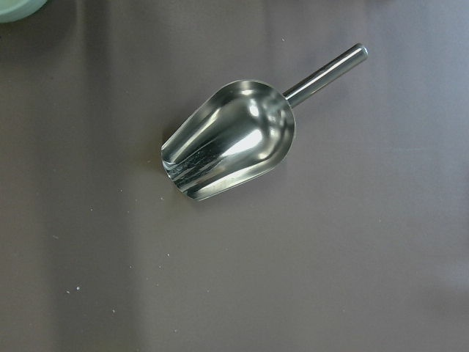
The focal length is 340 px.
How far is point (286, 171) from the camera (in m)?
0.394
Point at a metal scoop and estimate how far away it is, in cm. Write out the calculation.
Pixel: (239, 133)
Endpoints: (240, 80), (292, 141)
Size in pixels = √((292 − 240)² + (141 − 80)²) = 80 px
Actual size ≈ 8.2 cm
Distance = focal length × actual size / size in pixels = 340 × 8.2 / 80 = 34.8 cm
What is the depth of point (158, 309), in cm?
38.1
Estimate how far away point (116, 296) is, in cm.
37.4
